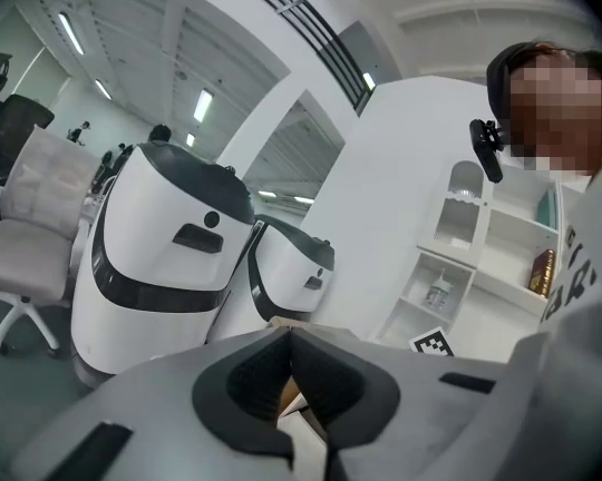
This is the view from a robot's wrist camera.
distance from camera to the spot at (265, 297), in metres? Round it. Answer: That's 0.79 m.
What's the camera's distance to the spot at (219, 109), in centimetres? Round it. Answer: It's about 230 cm away.
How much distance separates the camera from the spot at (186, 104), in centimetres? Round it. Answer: Approximately 235 cm.
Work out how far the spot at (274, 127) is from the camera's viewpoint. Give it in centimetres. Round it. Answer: That's 128 cm.
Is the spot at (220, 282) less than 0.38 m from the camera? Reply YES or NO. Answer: NO.
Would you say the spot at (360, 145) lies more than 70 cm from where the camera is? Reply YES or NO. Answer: YES.
